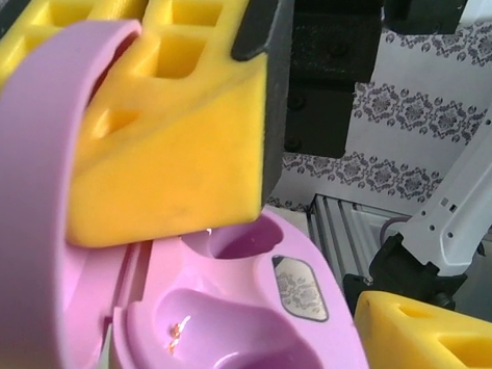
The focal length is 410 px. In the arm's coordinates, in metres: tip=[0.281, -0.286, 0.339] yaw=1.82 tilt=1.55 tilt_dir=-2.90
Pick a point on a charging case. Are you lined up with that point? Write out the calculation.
Charging case: at (240, 334)
Where the gripper would land, going straight down: (216, 309)
Error right in the image ≈ 0.001 m
Error up in the image ≈ -0.021 m
Image right, in the arm's axes = (cos(yaw), sin(yaw)) = (cos(1.82), sin(1.82)) = (-0.247, 0.969)
Image up, in the arm's axes = (-sin(yaw), cos(yaw)) = (-0.969, -0.247)
Move = error right * image right + error up * image up = 0.001 * (-0.247, 0.969) + (-0.021) * (-0.969, -0.247) = (0.020, 0.006) m
New position = tip + move = (0.281, -0.286) + (0.020, 0.006) = (0.301, -0.280) m
Distance to move = sqrt(0.020^2 + 0.006^2) = 0.021 m
Lined up (within 0.02 m)? 0.021 >= 0.02, so no
